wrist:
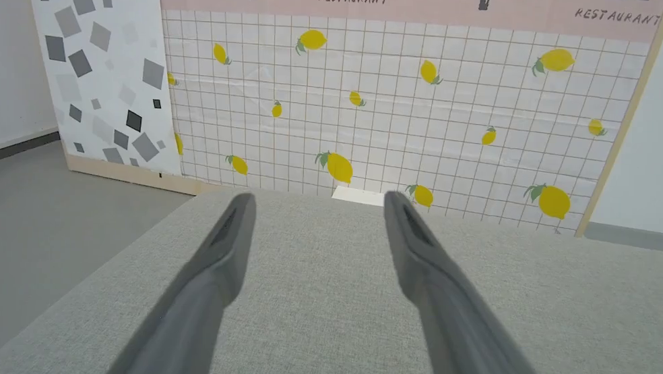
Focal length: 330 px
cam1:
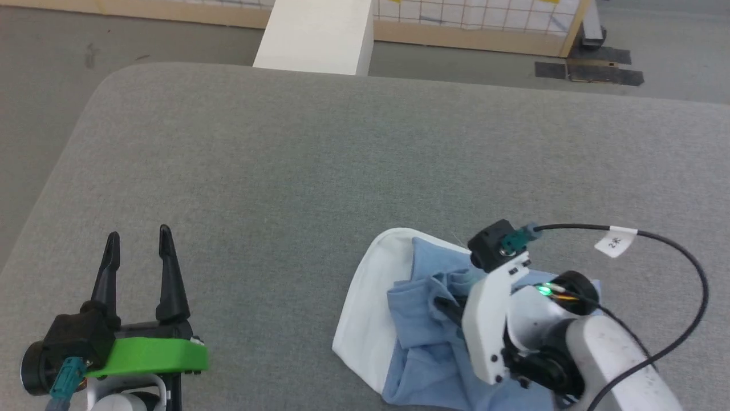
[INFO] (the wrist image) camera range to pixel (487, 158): 91.2 centimetres
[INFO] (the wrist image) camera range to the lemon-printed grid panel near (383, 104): 91.0 centimetres
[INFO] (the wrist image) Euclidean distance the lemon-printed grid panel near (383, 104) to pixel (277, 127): 32.5 centimetres
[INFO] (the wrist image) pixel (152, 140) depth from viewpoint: 112.7 centimetres
